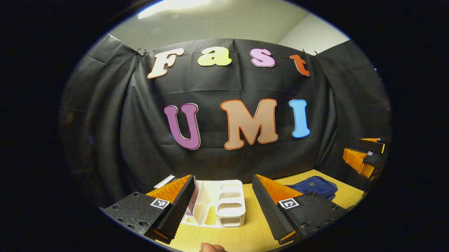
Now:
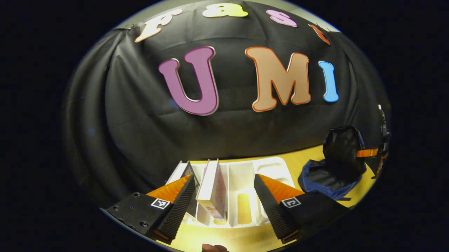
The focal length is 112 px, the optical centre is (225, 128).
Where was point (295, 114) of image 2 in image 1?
[264, 150]
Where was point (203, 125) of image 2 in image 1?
[191, 156]
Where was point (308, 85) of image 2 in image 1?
[275, 126]
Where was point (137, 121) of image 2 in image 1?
[143, 145]
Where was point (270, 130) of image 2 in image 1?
[242, 163]
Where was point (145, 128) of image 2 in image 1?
[148, 152]
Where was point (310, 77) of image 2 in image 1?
[278, 118]
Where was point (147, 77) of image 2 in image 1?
[155, 114]
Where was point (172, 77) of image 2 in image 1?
[172, 120]
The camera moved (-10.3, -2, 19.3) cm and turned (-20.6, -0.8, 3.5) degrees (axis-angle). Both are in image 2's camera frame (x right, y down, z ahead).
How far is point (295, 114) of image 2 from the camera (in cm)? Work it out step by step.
In image 1: (264, 150)
Lens distortion: too large to triangulate
Estimated depth ≈ 48.1 cm
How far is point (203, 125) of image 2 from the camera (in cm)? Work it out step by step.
In image 1: (191, 156)
Lens distortion: too large to triangulate
Estimated depth ≈ 52.7 cm
